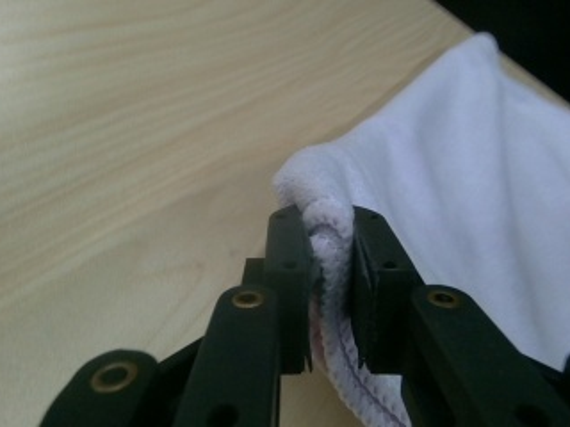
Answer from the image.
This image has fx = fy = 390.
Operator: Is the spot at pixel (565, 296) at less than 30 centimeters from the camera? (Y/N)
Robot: Y
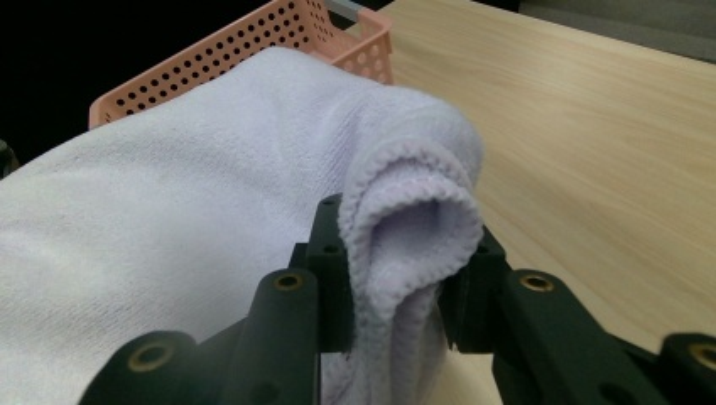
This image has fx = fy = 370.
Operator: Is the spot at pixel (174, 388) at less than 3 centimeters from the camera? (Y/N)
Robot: N
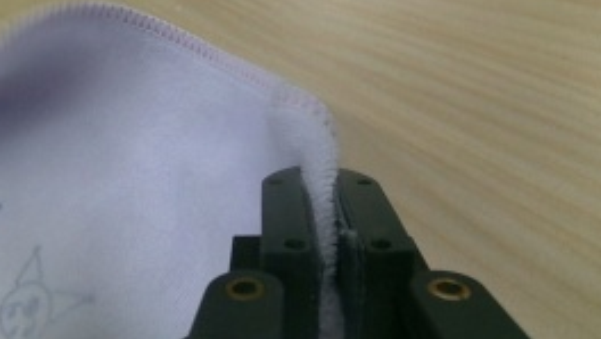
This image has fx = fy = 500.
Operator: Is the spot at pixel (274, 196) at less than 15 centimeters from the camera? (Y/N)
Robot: Y
